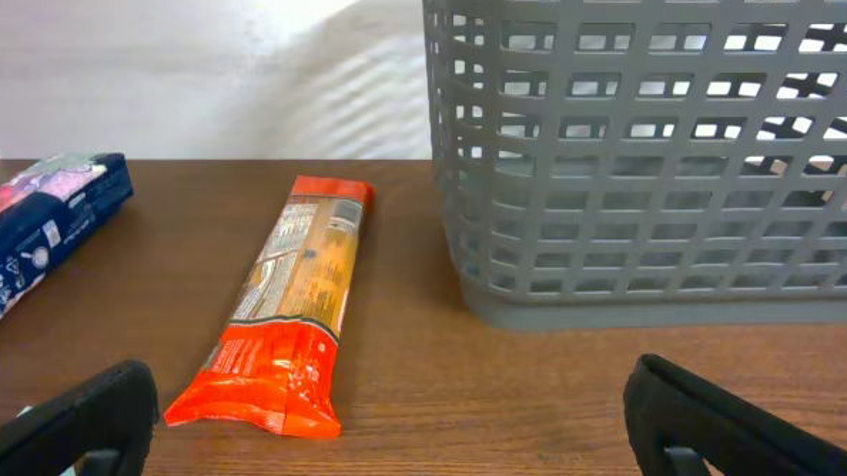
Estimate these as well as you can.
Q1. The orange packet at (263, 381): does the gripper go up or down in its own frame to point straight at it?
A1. down

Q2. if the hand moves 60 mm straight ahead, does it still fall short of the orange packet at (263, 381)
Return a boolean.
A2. True

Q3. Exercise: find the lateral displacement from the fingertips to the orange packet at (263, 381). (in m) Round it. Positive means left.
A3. 0.08

